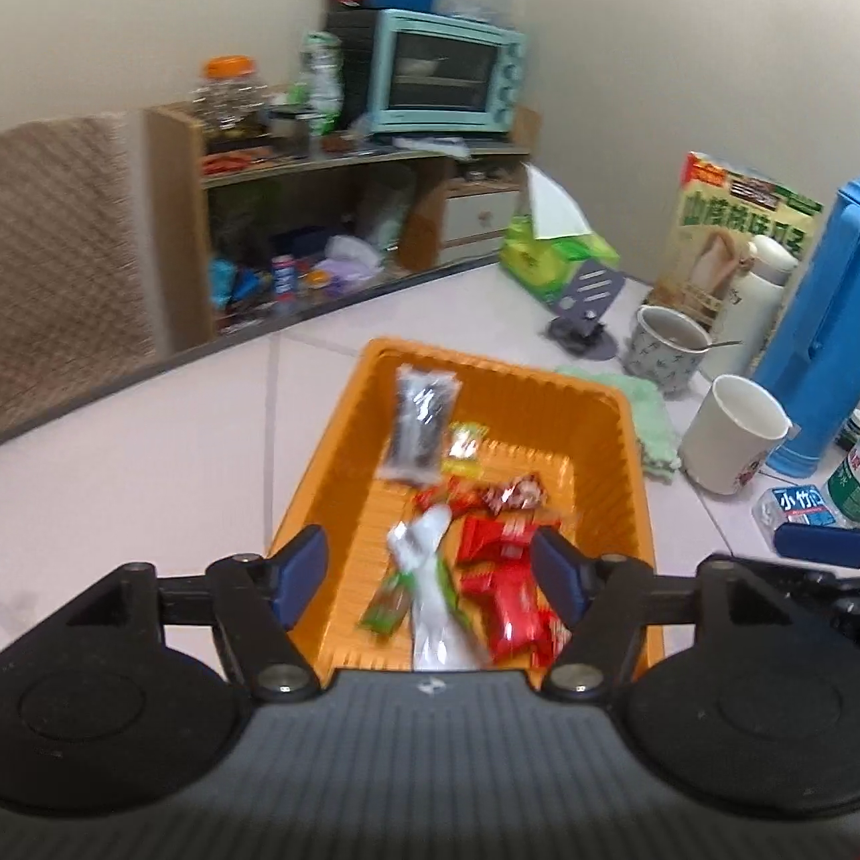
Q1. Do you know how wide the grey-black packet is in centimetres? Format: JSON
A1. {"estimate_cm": 4.1}

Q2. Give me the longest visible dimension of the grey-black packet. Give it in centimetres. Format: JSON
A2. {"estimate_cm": 9.0}

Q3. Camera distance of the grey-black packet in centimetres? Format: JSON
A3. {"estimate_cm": 37.0}

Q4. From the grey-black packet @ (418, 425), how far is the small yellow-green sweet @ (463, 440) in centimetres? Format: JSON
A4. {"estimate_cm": 4.5}

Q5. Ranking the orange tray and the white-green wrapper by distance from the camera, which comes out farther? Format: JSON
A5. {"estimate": "orange tray"}

